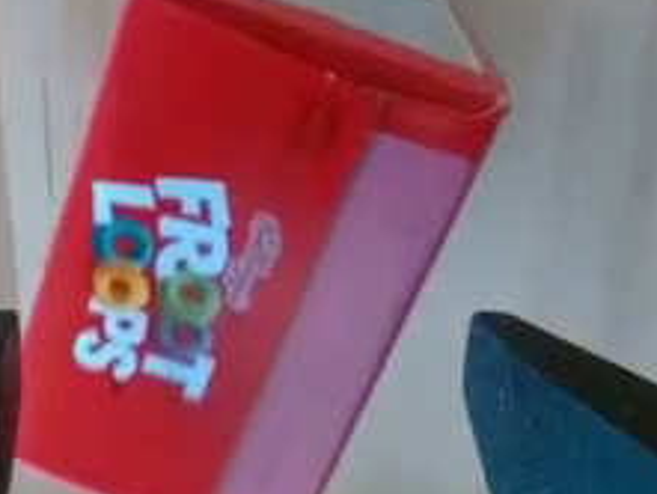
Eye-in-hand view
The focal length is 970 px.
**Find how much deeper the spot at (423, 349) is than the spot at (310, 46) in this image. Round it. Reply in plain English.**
15 cm more distance.

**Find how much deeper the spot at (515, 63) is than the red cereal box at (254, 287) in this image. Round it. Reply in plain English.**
11 cm more distance.

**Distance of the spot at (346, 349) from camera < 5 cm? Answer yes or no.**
No.

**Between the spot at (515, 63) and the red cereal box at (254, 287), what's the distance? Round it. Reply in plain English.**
Straight line: 13 cm.

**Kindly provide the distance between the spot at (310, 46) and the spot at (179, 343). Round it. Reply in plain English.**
4 cm

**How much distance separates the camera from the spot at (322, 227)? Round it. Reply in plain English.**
It's roughly 11 cm from the lens.

